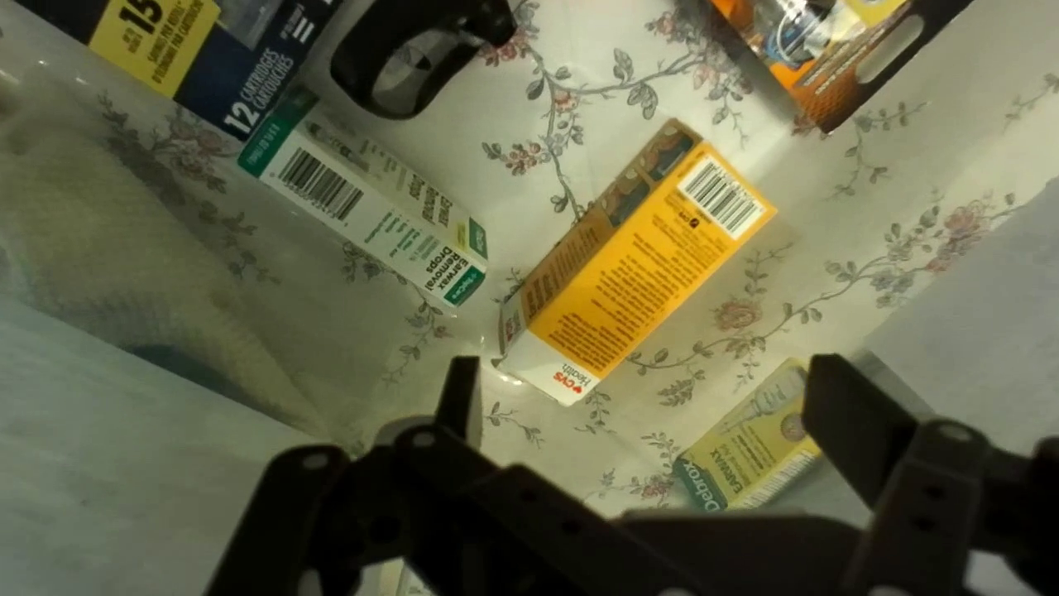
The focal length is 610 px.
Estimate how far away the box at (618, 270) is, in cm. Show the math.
True size ≈ 13.8 cm
Edge pixels: (514, 375), (727, 162)
Size in the image = √((727 - 514)² + (375 - 162)²) = 301 px
Depth = focal length × true size / size in the image = 610 × 13.8 / 301 = 28.0 cm
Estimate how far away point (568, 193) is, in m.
0.30
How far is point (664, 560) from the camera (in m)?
0.07
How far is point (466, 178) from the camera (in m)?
0.29
